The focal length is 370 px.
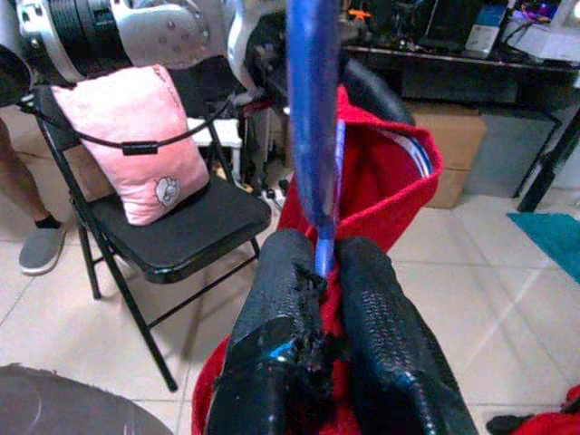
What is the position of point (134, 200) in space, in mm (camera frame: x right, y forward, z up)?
(-370, 867, 25)

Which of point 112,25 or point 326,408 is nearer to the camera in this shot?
point 326,408

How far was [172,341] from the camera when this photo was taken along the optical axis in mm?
1027

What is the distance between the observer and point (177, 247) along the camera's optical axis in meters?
0.855

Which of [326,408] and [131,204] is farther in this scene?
[131,204]

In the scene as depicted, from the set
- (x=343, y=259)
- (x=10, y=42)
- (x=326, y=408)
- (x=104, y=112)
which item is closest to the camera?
(x=326, y=408)

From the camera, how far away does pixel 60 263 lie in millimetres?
1283

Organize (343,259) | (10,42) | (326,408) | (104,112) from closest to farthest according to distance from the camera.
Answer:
(326,408)
(343,259)
(10,42)
(104,112)

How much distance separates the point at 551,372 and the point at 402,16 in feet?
4.020

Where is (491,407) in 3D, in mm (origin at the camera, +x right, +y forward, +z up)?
(518, 918, -502)

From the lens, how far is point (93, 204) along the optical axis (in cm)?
95.1

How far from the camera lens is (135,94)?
818mm

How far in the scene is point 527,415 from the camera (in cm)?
90.8

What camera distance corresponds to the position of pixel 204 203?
972mm

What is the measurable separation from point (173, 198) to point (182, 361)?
44.6 cm

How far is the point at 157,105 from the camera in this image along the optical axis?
84.4 cm

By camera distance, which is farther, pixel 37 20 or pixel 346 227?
pixel 37 20

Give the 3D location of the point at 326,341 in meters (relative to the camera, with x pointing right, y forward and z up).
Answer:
(0.007, 0.063, -0.023)

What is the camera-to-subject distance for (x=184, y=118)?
899mm

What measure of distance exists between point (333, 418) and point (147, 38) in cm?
27.5

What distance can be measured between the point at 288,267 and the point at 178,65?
26.5cm

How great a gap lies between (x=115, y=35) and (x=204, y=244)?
65.0 cm

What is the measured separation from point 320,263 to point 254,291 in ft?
0.066
